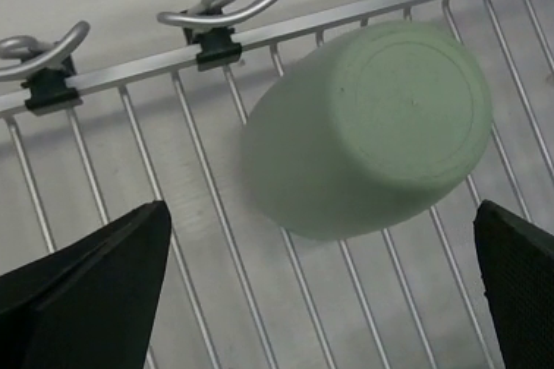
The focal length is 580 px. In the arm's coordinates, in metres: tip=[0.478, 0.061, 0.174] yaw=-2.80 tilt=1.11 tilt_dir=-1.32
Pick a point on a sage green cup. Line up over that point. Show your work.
Sage green cup: pixel (375, 125)
Going straight down, the gripper lands at: (262, 239)
Error right in the image: about 0.017 m
Error up in the image: about 0.024 m
Image right, in the arm's axes = (cos(yaw), sin(yaw)) = (cos(-2.80), sin(-2.80)) = (-0.942, -0.335)
Image up, in the arm's axes = (-sin(yaw), cos(yaw)) = (0.335, -0.942)
Move = error right * image right + error up * image up = 0.017 * (-0.942, -0.335) + 0.024 * (0.335, -0.942) = (-0.008, -0.028) m
Target = tip + move = (0.478, 0.061) + (-0.008, -0.028) = (0.470, 0.033) m
Length of the move = sqrt((-0.008)^2 + (-0.028)^2) = 0.029 m
Lined up before the move (within 0.02 m)? 0.029 >= 0.02, so no
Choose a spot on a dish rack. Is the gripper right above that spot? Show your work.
Dish rack: pixel (307, 359)
Going straight down, the gripper lands at: (262, 239)
Error right in the image: about 0.024 m
Error up in the image: about -0.061 m
Image right, in the arm's axes = (cos(yaw), sin(yaw)) = (cos(-2.80), sin(-2.80)) = (-0.942, -0.335)
Image up, in the arm's axes = (-sin(yaw), cos(yaw)) = (0.335, -0.942)
Move = error right * image right + error up * image up = 0.024 * (-0.942, -0.335) + (-0.061) * (0.335, -0.942) = (-0.043, 0.049) m
Target = tip + move = (0.478, 0.061) + (-0.043, 0.049) = (0.435, 0.110) m
Length of the move = sqrt((-0.043)^2 + 0.049^2) = 0.065 m
Lined up (within 0.02 m)? 0.065 >= 0.02, so no
